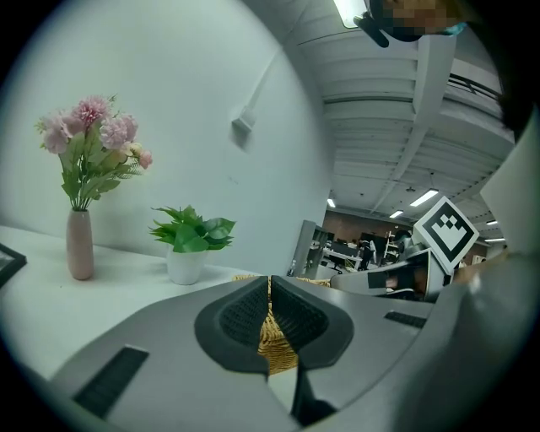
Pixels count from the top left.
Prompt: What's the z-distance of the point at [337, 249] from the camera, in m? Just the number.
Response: 3.817

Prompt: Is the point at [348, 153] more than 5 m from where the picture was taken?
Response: no

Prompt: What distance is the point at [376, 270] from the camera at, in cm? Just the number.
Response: 11.8

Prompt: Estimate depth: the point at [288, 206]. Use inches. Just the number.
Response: 39.6

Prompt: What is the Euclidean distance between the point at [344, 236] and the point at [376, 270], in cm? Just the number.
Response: 603.7

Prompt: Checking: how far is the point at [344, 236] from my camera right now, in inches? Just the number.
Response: 202.6

